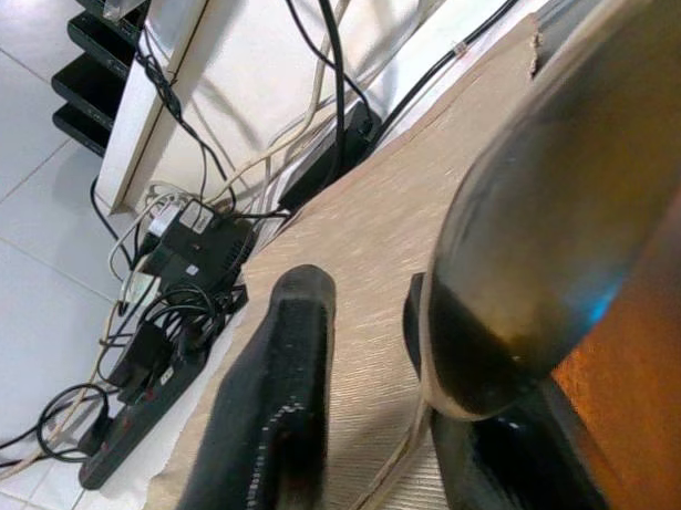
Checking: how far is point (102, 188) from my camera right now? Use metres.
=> 0.710
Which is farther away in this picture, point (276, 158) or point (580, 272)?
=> point (276, 158)
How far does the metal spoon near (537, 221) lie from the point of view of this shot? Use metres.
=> 0.073
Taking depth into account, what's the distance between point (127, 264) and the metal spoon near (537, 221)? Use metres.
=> 0.737
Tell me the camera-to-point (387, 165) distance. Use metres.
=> 0.344
